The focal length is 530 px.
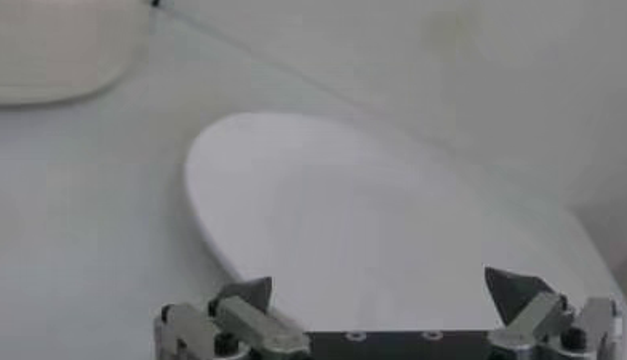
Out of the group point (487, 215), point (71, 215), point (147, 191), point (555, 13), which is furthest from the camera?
point (555, 13)

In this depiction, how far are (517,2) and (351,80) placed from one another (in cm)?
22.7

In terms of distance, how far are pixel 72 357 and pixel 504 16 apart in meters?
0.580

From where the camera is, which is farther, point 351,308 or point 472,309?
point 472,309

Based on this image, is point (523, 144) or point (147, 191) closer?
point (147, 191)

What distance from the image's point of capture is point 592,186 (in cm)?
67.0

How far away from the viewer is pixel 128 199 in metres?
0.335

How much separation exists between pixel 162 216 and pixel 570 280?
1.189 feet

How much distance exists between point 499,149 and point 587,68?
14.7cm

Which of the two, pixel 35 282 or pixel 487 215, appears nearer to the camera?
pixel 35 282

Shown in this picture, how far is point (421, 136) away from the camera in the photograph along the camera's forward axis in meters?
0.687

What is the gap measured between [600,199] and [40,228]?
65.2cm

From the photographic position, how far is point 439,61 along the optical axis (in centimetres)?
65.5

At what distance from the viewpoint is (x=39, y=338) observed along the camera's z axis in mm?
232

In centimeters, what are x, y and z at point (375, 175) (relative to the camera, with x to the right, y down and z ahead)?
(5.8, -0.5, 48.7)

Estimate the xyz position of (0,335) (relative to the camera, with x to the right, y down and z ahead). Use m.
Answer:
(-0.127, 0.063, 0.226)

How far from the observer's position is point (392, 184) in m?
0.487

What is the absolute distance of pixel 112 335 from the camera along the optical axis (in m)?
0.247

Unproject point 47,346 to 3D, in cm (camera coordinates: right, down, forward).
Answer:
(-11.0, 6.9, 23.0)

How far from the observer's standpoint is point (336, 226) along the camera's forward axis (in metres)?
0.393

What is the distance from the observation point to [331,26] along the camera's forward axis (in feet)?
2.190

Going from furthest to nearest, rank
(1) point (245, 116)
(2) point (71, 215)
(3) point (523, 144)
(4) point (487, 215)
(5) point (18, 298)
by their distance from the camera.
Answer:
(3) point (523, 144), (4) point (487, 215), (1) point (245, 116), (2) point (71, 215), (5) point (18, 298)

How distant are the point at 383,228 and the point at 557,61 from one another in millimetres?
370
